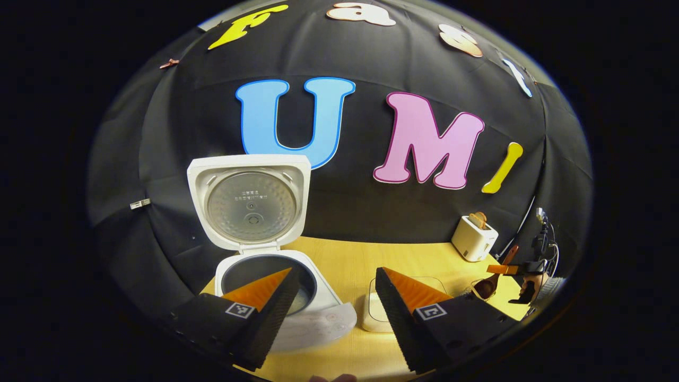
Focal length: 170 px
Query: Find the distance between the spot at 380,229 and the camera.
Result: Approx. 24.7 in.
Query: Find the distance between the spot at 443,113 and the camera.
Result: Approx. 14.2 in.
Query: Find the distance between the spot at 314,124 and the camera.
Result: Approx. 15.9 in.
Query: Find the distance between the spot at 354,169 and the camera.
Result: Approx. 18.9 in.
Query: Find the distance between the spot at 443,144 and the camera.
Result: Approx. 16.0 in.
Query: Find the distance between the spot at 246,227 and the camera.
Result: Approx. 13.1 in.
